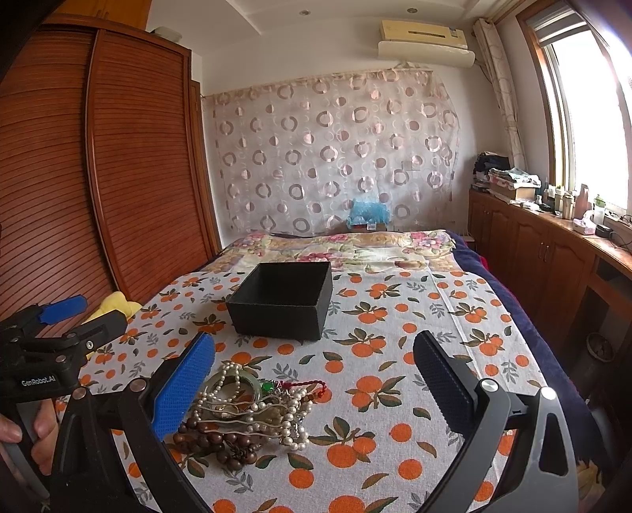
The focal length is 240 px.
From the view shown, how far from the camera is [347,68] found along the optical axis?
1.599 meters

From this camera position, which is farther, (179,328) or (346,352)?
(179,328)

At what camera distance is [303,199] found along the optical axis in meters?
2.167

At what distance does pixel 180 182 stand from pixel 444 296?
133.6 cm

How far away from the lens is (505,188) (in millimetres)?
1256

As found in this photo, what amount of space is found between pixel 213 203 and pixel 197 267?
1.242m

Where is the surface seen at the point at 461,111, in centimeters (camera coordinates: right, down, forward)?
(131.4, -138.6, 154.3)

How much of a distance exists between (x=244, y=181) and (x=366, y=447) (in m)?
2.338

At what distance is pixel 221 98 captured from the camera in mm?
1829

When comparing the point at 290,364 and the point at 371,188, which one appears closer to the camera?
the point at 290,364

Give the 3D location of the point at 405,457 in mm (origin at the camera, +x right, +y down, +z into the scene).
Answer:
(78, 166, 151)

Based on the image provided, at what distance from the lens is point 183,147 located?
1122mm

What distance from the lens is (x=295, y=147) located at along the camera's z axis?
1.975m

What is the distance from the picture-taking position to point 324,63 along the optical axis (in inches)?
63.34

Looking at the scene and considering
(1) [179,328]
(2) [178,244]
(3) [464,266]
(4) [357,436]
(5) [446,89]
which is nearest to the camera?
(4) [357,436]

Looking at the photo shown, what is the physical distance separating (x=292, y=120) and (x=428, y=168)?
1269mm

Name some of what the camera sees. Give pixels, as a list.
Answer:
- black box [283,299]

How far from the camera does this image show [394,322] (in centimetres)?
32.7
